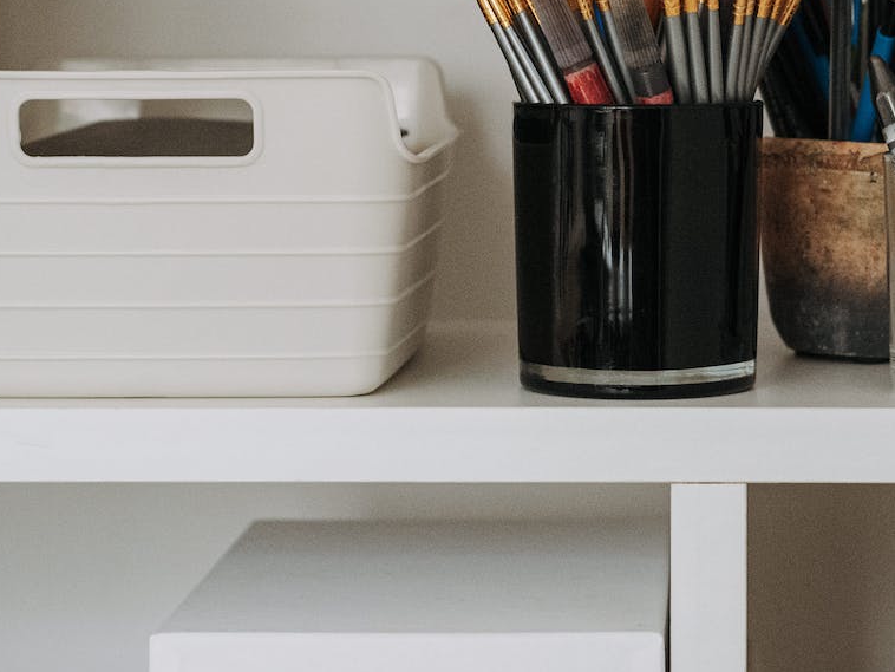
**depth of the white cardboard box at (420, 624)
a) 40 cm b) 85 cm**
b

**So how far away from us is the white plastic storage caddy at (163, 229) in this picture?
a) 62 cm b) 87 cm**
b

**What is the direct line distance between the white plastic storage caddy at (163, 229) and the white cardboard box at (420, 624)?
a) 17 cm b) 65 cm c) 33 cm d) 8 cm**
a

